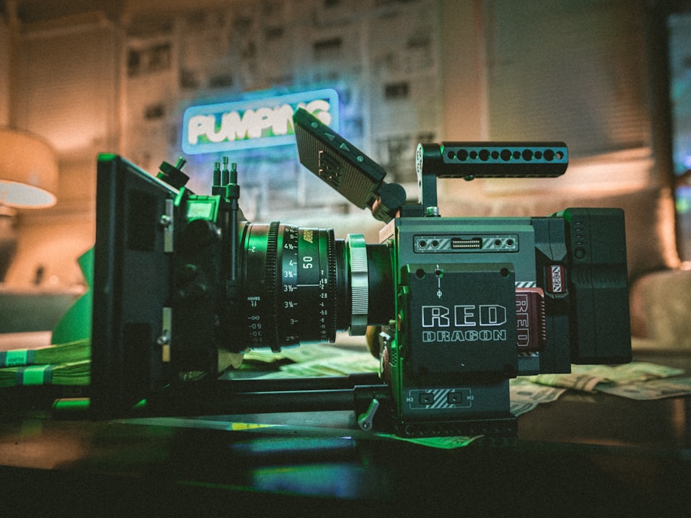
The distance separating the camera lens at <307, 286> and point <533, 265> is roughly 6.6in.
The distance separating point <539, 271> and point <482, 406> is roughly 4.2in.
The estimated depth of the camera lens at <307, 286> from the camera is 13.4in.
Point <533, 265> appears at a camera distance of 12.7in.
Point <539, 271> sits 13.0in from the camera.
